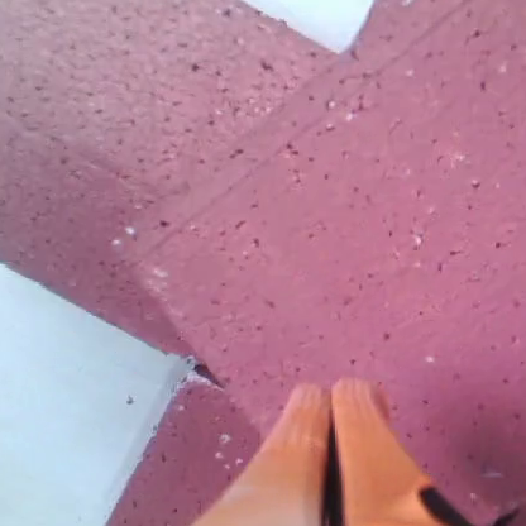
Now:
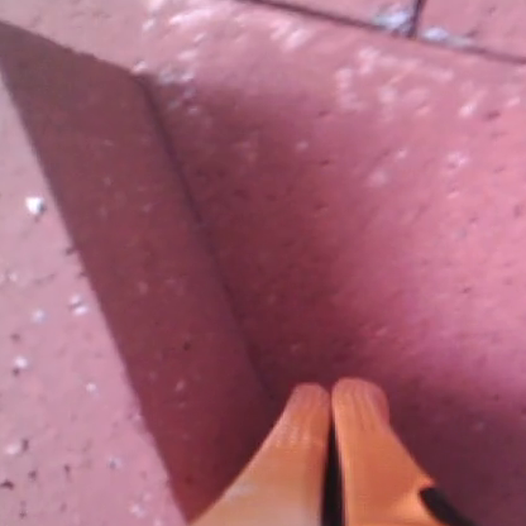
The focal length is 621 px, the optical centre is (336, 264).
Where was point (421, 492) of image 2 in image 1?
on the gripper
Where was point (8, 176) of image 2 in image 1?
out of view
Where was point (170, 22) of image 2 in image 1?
out of view
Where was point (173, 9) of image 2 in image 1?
out of view
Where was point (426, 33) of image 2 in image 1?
out of view
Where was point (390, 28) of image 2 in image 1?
out of view
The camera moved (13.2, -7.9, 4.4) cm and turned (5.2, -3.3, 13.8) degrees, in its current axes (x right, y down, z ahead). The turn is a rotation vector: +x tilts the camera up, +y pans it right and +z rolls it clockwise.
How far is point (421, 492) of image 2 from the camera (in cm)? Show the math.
In image 1: it moves with the camera, so can't triangulate
Depth ≈ 8.0 cm
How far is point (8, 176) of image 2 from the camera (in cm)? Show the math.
In image 1: out of view, so can't triangulate
Depth ≈ 8.9 cm
